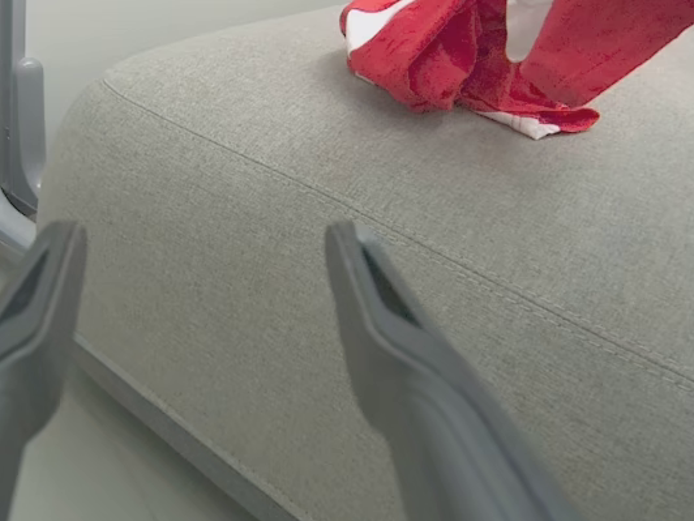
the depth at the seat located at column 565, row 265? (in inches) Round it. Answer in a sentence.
Along the camera's viewing axis, the seat located at column 565, row 265 is 14 inches out.
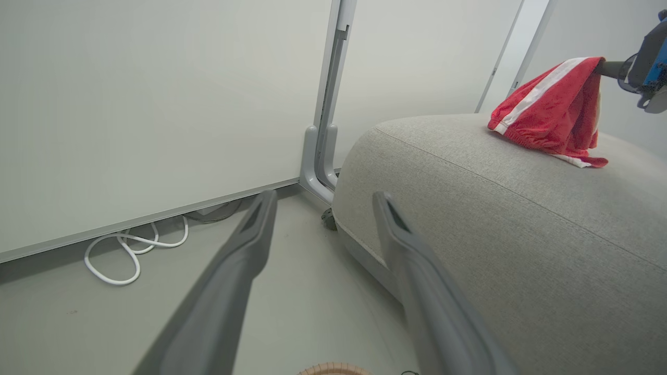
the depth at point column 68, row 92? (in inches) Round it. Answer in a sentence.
Along the camera's viewing axis, point column 68, row 92 is 14 inches out.
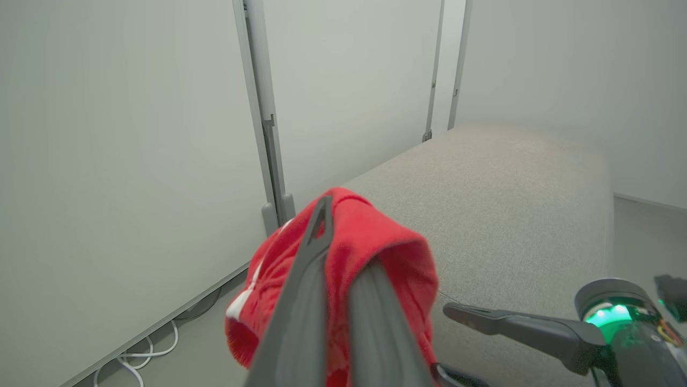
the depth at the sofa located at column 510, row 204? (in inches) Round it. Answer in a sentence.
Along the camera's viewing axis, the sofa located at column 510, row 204 is 20 inches out.
